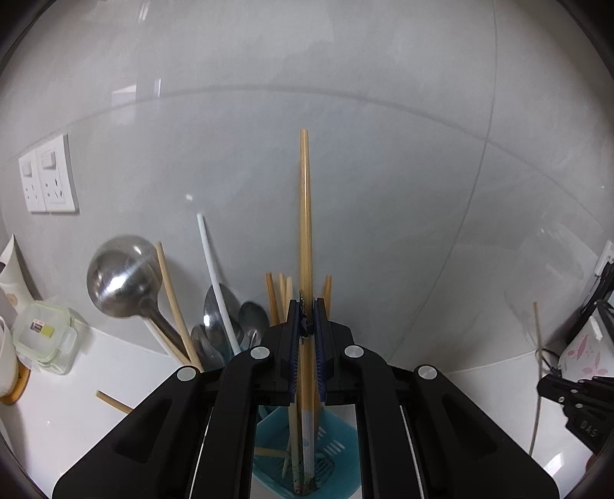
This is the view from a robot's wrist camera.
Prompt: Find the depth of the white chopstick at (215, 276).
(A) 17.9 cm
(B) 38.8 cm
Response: A

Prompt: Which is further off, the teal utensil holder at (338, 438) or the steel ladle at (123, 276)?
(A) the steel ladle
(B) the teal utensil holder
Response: B

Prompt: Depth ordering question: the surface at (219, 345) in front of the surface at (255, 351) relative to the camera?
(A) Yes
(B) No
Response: B

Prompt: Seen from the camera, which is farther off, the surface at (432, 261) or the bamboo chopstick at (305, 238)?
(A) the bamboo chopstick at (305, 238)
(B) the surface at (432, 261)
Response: B

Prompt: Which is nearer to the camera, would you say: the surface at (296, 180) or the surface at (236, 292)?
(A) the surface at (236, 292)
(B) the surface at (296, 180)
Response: B

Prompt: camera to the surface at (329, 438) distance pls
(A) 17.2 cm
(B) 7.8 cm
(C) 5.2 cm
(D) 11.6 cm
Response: A

